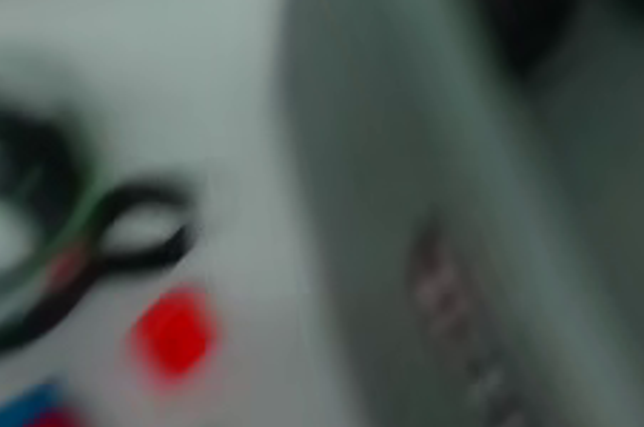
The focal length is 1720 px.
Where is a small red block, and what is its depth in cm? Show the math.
Position in the image: (175, 334)
Endpoints: (147, 363), (207, 303)
Size in the image = √((207 − 147)² + (363 − 303)²) = 85 px
Actual size ≈ 2.2 cm
Depth = focal length × actual size / size in the image = 1720 × 2.2 / 85 = 44.5 cm
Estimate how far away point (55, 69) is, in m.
0.49
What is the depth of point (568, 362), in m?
0.28
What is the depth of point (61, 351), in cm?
44.3
